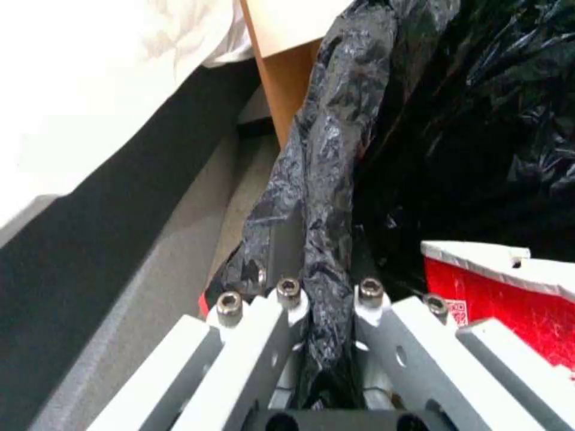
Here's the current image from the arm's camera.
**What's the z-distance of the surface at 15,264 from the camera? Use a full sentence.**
Seen from the camera, the surface at 15,264 lies at a depth of 25.8 centimetres.

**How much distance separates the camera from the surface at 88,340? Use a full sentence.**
In this image, the depth of the surface at 88,340 is roughly 32.9 centimetres.

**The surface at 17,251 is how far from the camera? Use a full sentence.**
From where the picture was taken, the surface at 17,251 is about 25.9 centimetres away.

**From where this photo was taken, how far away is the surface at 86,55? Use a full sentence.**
The surface at 86,55 lies at roughly 28.6 centimetres from the camera.

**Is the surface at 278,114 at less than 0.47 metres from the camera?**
No

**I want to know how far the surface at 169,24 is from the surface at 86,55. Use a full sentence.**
Between the surface at 169,24 and the surface at 86,55, the distance is 12.3 centimetres.

